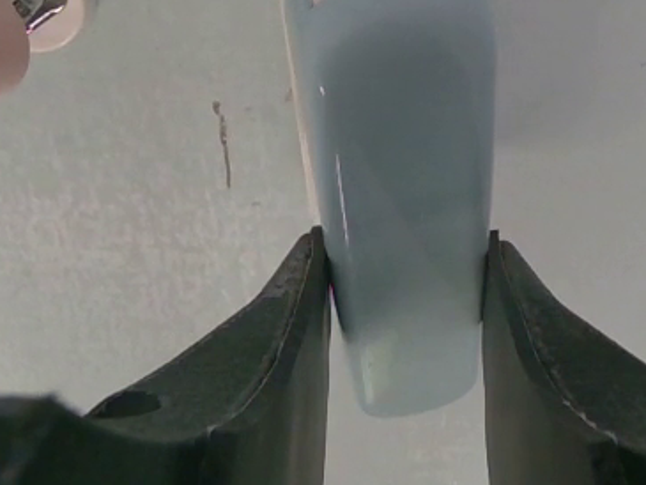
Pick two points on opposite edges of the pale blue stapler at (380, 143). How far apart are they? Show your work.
Actual size ≈ 2.9 cm
Endpoints: (301, 155), (494, 127)
Size in pixels = √((494 - 301)² + (155 - 127)²) = 195 px
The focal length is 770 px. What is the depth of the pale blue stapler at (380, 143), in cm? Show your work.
Depth = focal length × actual size / size in pixels = 770 × 2.9 / 195 = 11.5 cm
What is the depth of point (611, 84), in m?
0.188
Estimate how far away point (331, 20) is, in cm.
10.0
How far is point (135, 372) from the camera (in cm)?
24.3
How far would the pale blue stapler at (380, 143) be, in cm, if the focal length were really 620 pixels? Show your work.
Depth = focal length × actual size / size in pixels = 620 × 2.9 / 195 = 9.2 cm
